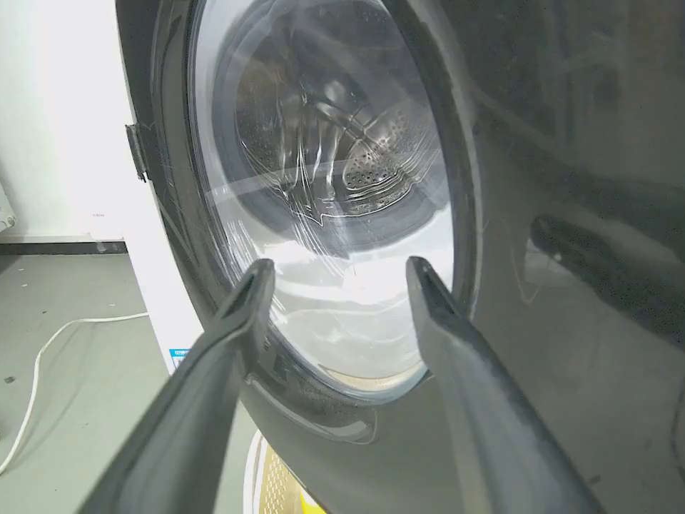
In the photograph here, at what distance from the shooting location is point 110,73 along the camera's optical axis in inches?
13.91

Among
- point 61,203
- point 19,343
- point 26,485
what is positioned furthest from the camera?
point 61,203

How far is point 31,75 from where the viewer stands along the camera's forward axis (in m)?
0.809

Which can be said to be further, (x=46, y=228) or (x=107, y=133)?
(x=46, y=228)

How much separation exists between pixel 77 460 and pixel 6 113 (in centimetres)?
87.6

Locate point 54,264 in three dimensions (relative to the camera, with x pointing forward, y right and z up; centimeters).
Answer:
(104.3, -87.9, -2.3)

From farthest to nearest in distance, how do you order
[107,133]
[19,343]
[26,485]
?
[19,343] → [26,485] → [107,133]

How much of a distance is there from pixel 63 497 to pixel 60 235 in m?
0.818

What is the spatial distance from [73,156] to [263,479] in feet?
3.212

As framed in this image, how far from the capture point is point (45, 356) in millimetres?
737

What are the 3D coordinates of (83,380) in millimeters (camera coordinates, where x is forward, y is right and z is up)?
(682, -514, -246)

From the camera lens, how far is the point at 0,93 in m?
0.824

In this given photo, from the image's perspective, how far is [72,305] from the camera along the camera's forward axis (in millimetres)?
881

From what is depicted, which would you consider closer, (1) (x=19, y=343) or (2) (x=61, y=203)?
(1) (x=19, y=343)

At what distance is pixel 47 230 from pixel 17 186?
0.472 ft

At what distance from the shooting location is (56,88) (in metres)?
0.834

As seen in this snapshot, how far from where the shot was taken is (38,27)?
75.7cm

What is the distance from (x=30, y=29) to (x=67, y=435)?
0.889 metres

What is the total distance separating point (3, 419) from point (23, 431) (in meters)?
0.060

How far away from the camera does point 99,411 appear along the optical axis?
2.053ft

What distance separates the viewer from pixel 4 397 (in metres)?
0.650

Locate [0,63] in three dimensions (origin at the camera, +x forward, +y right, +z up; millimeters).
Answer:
(789, -830, 469)
